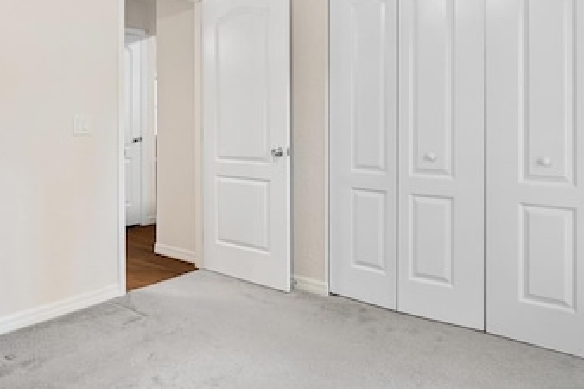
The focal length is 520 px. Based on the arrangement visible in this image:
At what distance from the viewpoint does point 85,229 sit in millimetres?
3026

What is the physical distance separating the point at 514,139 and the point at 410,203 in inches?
25.7

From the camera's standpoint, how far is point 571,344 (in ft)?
9.46

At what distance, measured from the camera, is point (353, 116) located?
3348mm

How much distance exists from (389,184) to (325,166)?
0.43 meters

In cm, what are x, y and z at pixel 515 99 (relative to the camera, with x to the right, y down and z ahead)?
(111, -50, 285)

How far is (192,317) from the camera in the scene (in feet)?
9.97

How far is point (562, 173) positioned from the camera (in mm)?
2804

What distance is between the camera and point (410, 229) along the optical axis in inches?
128

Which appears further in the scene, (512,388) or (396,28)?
(396,28)

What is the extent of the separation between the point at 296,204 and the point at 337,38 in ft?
3.74

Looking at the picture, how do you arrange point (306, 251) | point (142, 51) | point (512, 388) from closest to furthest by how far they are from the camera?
point (512, 388) → point (306, 251) → point (142, 51)

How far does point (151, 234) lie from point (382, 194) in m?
2.83

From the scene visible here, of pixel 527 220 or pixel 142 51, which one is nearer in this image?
pixel 527 220

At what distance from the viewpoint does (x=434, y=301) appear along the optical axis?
3231 millimetres

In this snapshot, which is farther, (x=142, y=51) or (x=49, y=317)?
(x=142, y=51)

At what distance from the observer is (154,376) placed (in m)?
2.34

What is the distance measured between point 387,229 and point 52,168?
6.66ft

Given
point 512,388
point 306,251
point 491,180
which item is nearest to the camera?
point 512,388

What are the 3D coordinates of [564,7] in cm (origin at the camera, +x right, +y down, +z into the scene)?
(128, -92, 269)

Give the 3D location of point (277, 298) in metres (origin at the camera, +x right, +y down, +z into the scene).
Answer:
(-0.12, 0.65, 3.45)

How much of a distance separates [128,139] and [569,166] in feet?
14.1

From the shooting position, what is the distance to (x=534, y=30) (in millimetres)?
2766
